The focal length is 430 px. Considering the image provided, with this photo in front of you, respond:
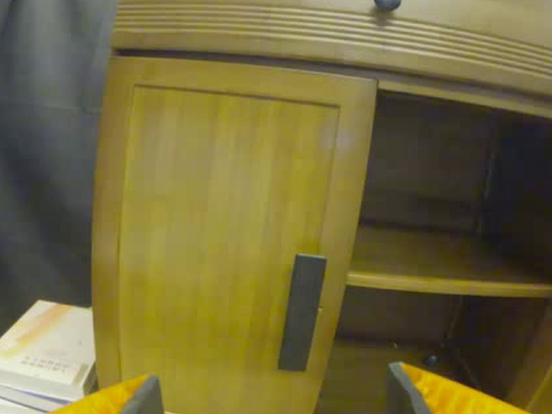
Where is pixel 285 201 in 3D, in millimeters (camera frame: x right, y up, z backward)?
(10, 6, -416)

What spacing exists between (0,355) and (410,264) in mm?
629

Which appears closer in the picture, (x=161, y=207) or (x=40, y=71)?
(x=161, y=207)

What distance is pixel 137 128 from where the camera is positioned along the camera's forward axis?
40.6 cm

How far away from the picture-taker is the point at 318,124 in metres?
0.398

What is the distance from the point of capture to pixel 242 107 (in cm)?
39.7

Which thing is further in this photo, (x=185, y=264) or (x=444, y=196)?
(x=444, y=196)

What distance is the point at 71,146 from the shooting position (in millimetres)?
927

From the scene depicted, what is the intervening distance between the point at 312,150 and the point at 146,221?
191mm

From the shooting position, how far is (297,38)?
1.255 ft

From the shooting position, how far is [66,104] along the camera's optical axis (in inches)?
35.97

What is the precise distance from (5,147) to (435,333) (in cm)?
112.2

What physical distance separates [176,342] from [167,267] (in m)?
0.108

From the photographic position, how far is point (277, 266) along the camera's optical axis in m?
0.431

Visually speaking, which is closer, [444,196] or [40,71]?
[444,196]

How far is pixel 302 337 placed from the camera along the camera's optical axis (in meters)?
0.412

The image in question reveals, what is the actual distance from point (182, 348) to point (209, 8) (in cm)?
43.0

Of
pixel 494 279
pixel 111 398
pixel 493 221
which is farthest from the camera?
pixel 493 221

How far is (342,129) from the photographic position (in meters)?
0.397

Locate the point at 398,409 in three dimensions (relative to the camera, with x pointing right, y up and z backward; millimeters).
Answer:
(45, -84, -132)

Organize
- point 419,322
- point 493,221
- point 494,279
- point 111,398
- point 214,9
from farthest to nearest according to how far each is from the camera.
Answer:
1. point 419,322
2. point 493,221
3. point 494,279
4. point 214,9
5. point 111,398

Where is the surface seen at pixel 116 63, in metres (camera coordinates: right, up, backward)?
(-0.168, 0.168, -0.394)

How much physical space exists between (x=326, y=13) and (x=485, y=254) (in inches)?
17.45
